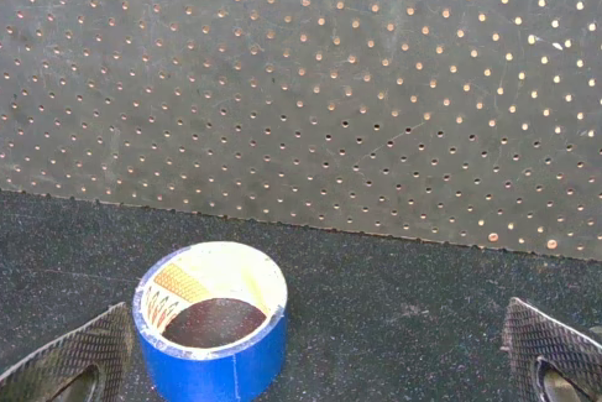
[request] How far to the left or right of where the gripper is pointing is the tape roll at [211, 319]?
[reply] From here, 3 inches left.
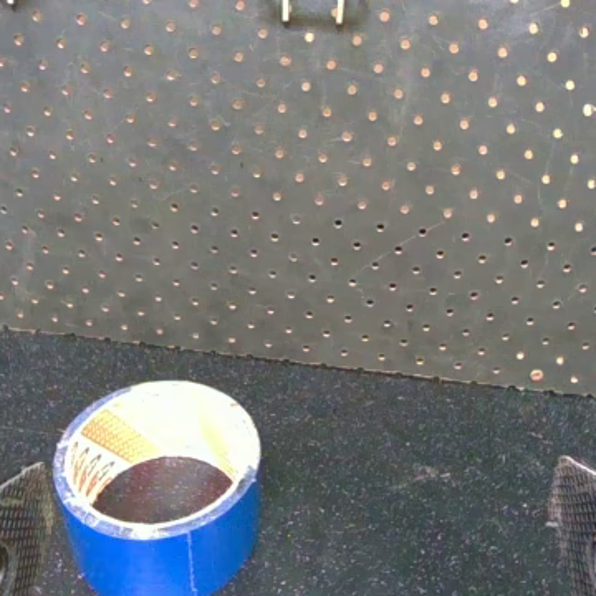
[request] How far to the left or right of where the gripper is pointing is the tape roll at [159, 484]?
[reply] From here, 3 inches left.
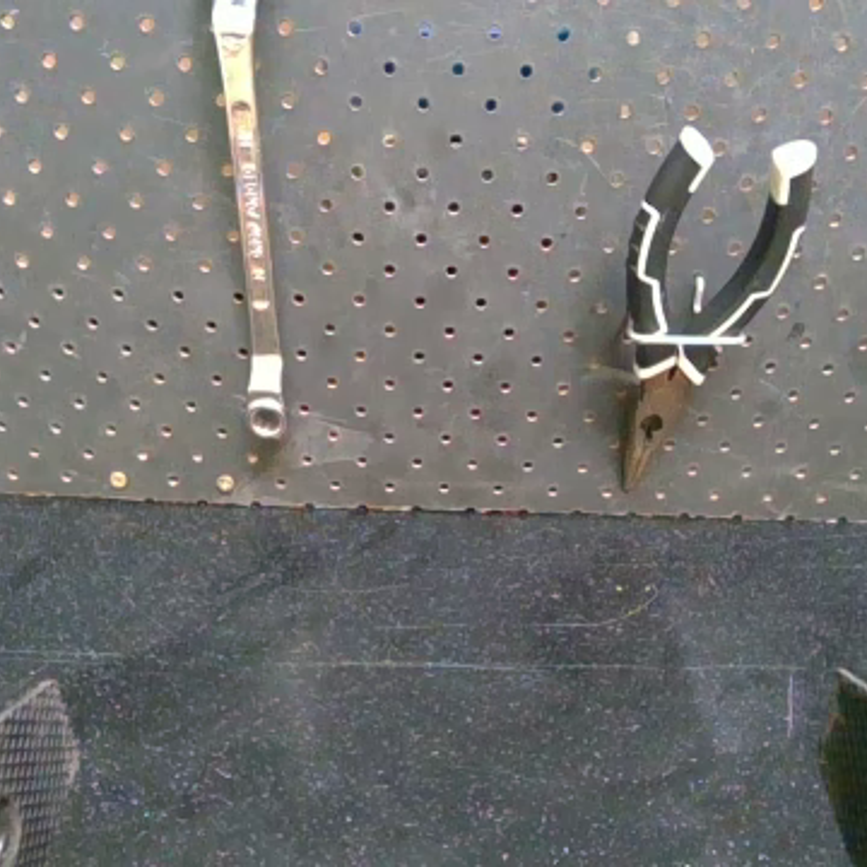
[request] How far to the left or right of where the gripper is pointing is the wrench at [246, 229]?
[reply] From here, 3 inches left.
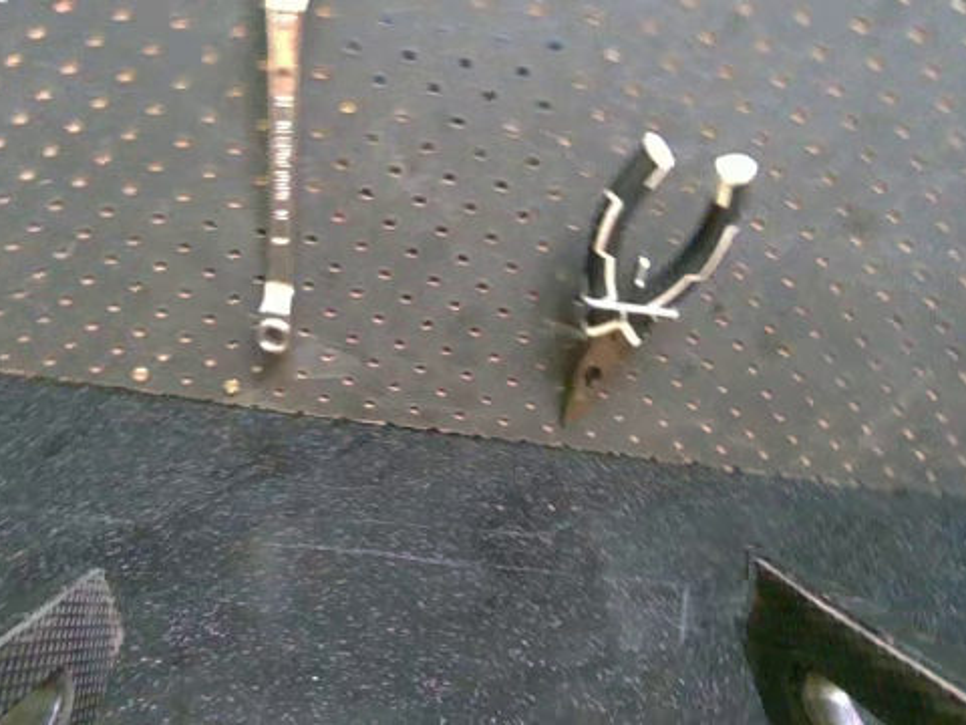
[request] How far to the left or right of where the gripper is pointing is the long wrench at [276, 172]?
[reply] From here, 3 inches left.
